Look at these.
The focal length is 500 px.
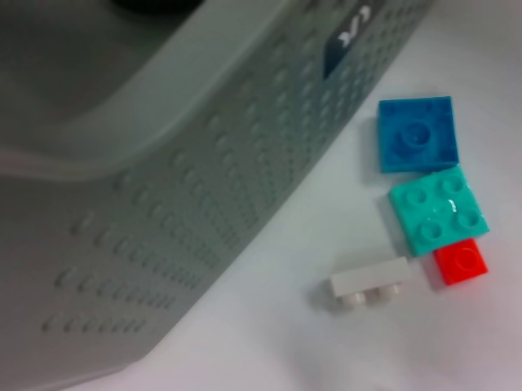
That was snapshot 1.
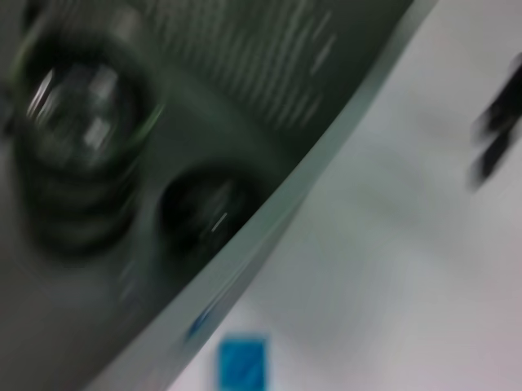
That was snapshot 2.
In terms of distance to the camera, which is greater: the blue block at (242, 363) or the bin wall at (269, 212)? That's the blue block.
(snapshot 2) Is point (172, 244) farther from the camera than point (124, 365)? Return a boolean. True
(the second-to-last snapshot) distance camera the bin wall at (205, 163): It's roughly 4.4 inches from the lens.
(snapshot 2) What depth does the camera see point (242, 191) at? It's about 12.3 inches away.
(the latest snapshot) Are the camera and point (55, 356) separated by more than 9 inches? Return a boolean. True
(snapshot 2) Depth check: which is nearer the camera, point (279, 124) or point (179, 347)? Point (179, 347), by the look of it.
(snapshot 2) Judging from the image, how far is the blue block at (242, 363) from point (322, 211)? That's roughly 5.6 inches.
